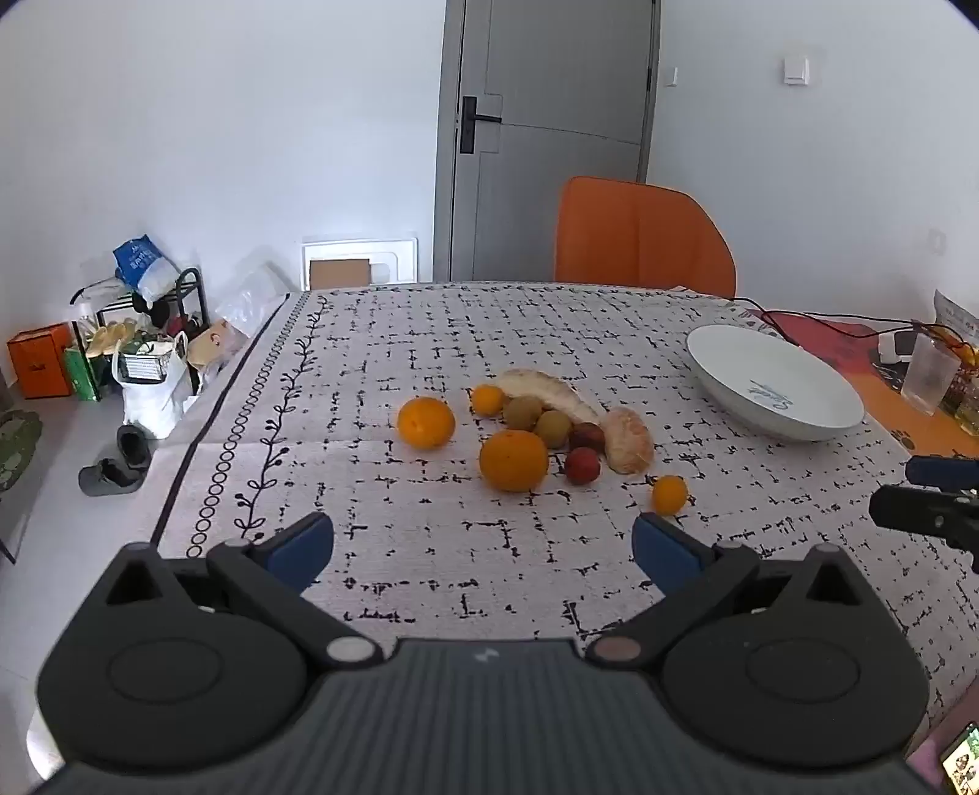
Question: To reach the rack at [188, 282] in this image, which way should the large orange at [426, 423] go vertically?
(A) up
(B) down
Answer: (A)

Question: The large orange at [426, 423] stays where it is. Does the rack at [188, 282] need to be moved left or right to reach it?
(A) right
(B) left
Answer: (A)

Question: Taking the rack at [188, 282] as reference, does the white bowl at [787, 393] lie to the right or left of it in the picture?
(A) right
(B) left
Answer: (A)

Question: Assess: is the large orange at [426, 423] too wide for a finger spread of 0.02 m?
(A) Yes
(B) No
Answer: (A)

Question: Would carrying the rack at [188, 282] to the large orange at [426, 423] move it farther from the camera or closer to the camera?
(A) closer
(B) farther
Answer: (A)

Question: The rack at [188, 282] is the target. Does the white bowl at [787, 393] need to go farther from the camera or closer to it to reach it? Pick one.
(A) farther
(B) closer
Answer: (A)

